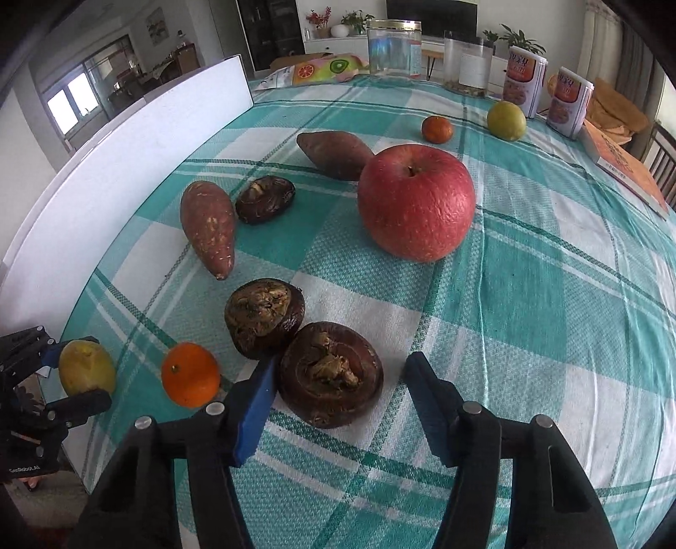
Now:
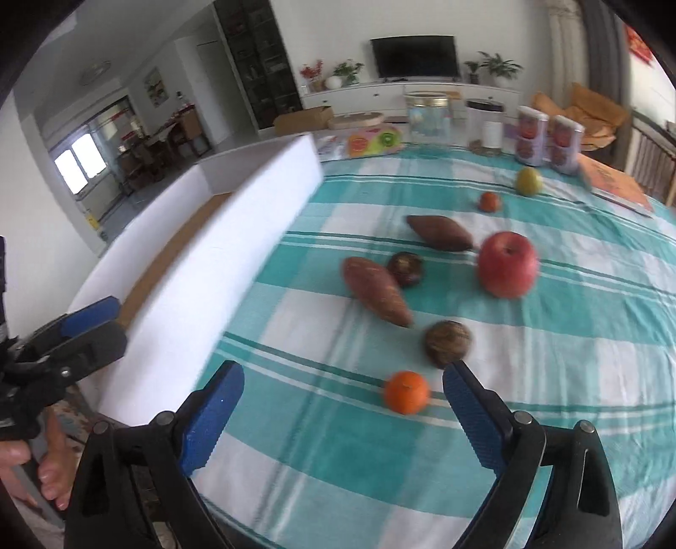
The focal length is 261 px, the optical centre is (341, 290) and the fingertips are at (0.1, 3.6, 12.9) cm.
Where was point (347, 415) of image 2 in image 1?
[143, 380]
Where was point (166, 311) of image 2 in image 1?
[37, 244]
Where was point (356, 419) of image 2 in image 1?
[148, 387]
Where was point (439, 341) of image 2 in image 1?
[235, 308]
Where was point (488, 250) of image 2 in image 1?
[374, 167]
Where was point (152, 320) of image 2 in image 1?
[23, 256]
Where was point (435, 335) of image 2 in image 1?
[234, 298]
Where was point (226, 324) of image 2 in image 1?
[99, 259]
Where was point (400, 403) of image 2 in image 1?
[168, 386]
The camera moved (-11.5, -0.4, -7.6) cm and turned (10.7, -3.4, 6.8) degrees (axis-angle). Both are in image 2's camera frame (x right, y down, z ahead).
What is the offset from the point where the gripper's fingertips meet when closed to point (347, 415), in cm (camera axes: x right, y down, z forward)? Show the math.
Match in image 1: (143, 380)
Lens distortion: too large to triangulate
Estimated depth ≈ 19.2 cm
Right of the camera ≈ 0.4 cm
Down from the camera ≈ 10.0 cm
Offset = (right, down, depth) - fingertips = (0.4, 10.0, 19.2) - (0.1, 3.6, 12.9) = (0.3, 6.4, 6.3) cm
Is that point where the fingertips would close? no
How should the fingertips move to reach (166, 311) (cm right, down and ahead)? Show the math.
Match in image 1: (37, 244)
Lens distortion: too large to triangulate
Estimated depth ≈ 20.1 cm
Right of the camera ≈ -16.3 cm
Down from the camera ≈ 1.9 cm
Offset = (right, down, depth) - fingertips = (-16.3, 1.9, 20.1) - (0.1, 3.6, 12.9) = (-16.4, -1.7, 7.2) cm
Is that point where the fingertips would close? no
